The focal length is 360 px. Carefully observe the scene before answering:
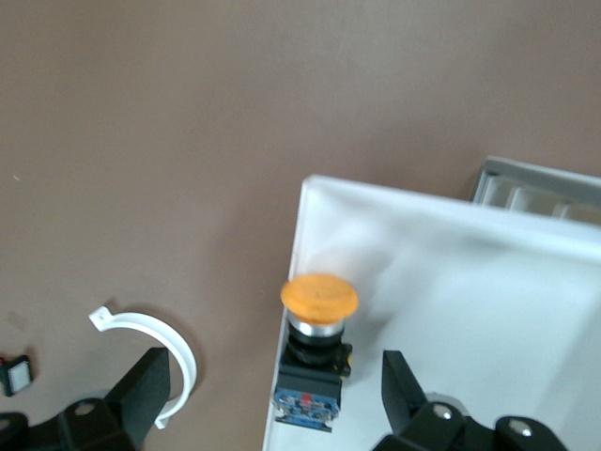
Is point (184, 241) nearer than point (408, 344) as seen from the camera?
No

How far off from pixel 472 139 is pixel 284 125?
0.641ft

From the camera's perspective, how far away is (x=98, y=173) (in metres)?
0.438

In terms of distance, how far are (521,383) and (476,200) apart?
213 millimetres

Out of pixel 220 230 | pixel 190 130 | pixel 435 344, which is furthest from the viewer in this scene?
pixel 220 230

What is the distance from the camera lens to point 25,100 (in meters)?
0.423

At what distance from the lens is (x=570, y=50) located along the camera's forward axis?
13.09 inches

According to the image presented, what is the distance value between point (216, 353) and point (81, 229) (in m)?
0.240

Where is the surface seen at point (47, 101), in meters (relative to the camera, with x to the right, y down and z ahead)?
(-0.298, -0.147, 0.420)

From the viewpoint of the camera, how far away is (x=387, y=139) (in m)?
0.379

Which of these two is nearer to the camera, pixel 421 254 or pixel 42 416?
pixel 421 254

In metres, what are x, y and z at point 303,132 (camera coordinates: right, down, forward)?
(0.001, -0.102, 0.390)

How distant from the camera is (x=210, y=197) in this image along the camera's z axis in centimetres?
42.7

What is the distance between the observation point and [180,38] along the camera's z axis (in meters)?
0.379

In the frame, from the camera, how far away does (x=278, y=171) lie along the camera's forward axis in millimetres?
406

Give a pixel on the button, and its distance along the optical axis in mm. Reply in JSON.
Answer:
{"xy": [319, 301], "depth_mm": 181}

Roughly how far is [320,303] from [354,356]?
0.060 meters

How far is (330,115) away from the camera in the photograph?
381mm
